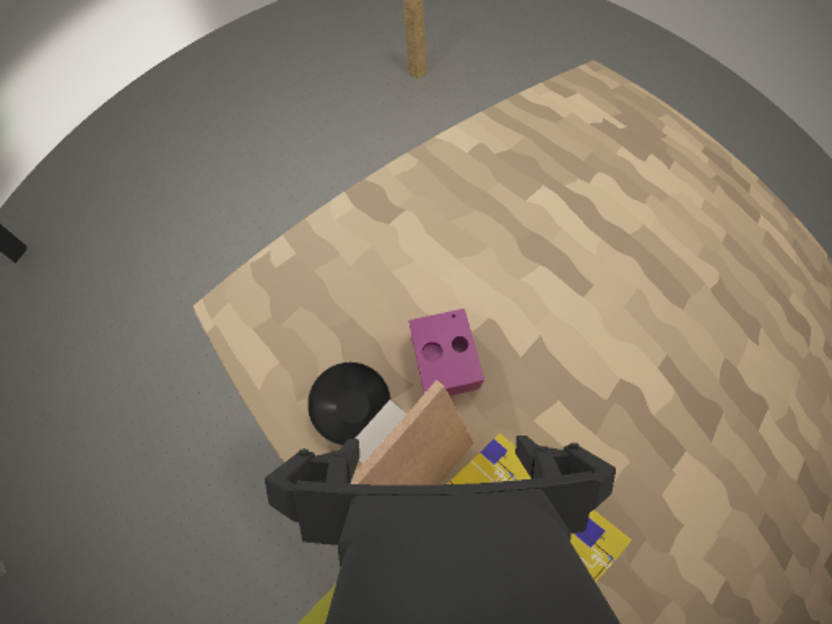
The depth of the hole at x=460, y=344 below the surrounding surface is 0.02 m.
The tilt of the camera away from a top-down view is 24 deg.
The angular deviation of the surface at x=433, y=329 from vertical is 90 deg.
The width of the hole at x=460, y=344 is 0.02 m.
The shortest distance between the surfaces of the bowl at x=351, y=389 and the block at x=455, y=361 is 0.04 m.
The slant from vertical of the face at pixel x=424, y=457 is 16 deg.
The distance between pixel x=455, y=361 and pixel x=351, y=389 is 0.14 m.
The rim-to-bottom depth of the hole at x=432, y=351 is 0.01 m.
